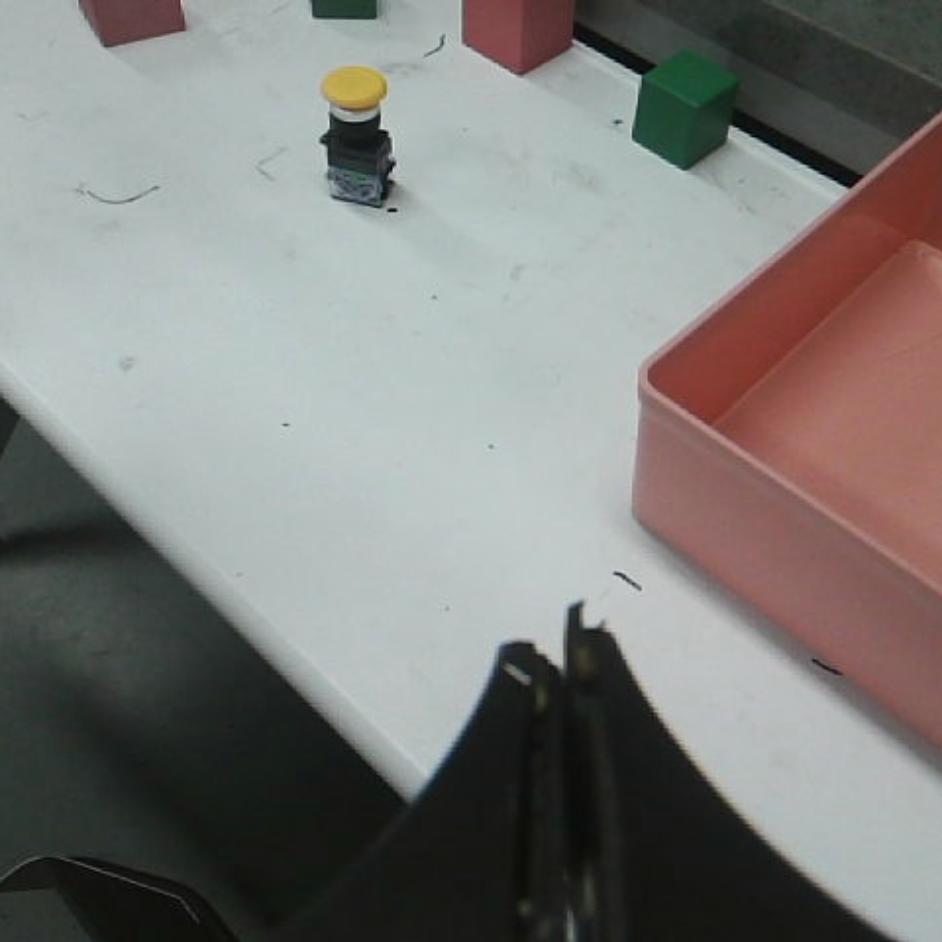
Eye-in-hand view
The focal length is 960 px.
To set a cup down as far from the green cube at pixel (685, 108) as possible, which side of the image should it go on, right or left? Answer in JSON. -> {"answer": "left"}
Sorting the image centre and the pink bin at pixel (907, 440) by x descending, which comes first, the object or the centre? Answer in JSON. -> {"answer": "the object"}
